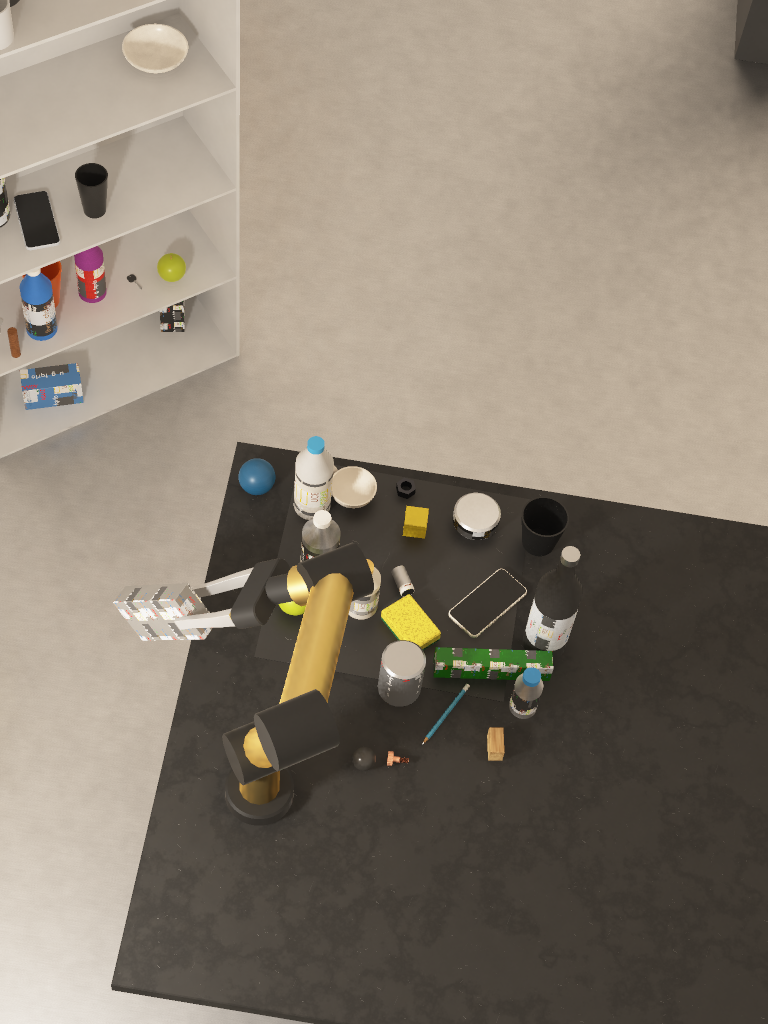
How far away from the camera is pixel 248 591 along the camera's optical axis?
2.85 metres

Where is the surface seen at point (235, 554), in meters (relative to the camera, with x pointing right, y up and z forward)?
(-0.265, -0.076, 3.186)

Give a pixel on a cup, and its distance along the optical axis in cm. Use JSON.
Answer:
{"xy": [543, 524], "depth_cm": 324.3}

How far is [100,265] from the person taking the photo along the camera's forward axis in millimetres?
3946

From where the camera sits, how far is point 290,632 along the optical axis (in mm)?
3108

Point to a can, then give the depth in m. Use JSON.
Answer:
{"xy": [401, 673], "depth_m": 2.956}

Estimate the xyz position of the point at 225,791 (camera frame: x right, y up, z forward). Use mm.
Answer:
(-258, -455, 2908)

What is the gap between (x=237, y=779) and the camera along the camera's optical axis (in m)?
2.92

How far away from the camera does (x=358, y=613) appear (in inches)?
122.58

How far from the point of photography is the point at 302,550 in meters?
3.11

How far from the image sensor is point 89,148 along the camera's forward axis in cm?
387.7

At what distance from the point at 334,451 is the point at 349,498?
97.7 centimetres

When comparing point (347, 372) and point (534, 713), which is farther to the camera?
point (347, 372)

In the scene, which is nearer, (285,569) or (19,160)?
(285,569)

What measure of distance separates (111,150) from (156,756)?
1313 millimetres

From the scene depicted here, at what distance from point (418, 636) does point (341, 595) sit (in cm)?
41.3

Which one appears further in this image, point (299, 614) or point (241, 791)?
point (299, 614)

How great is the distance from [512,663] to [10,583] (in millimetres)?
1404

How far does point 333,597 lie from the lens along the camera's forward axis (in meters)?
2.69
